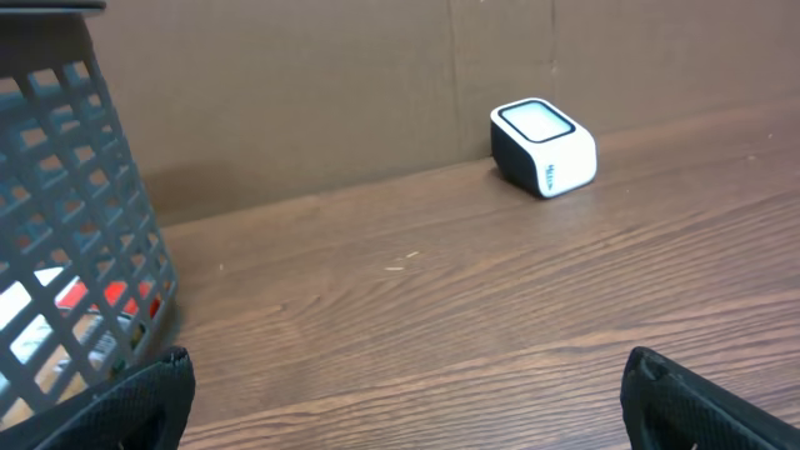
[request] Should the end effector go left or right so it's aligned with the scanner @ (543, 148)? Reply in plain English.
[reply] Right, no doubt.
[request] How far do I need to slide sideways to line up with the basket @ (75, 225)? Measure in millimetres. Reply in plain English.
[reply] Something like 212 millimetres left.
[request] How far must I push the gripper forward so the fingertips line up with the scanner @ (543, 148)? Measure in millimetres. Reply in plain English.
[reply] Around 398 millimetres to go.
[request] Forward distance along the gripper's pointing direction, fingertips to the basket @ (75, 225)? Measure in millimetres. Reply in plain English.
[reply] Approx. 163 millimetres.
